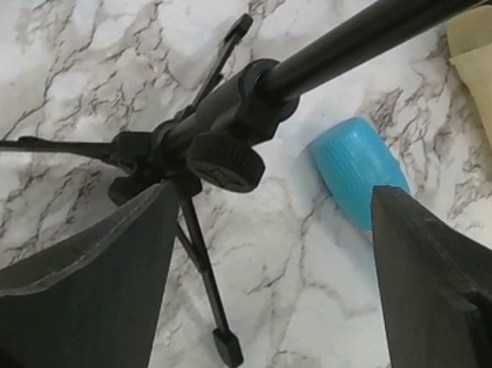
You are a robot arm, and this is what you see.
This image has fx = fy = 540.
Operator: Sideways, where's the small black tripod stand at [129, 150] compared to the fingertips?
Robot: Left by 6.3 centimetres.
Operator: L/R offset to the round knob at [221, 159] from the tips?
Robot: Left by 1.5 centimetres.
Operator: Along the tool's pointing axis, how far past the tip is the small black tripod stand at [129, 150]?
Robot: Around 5.4 centimetres.
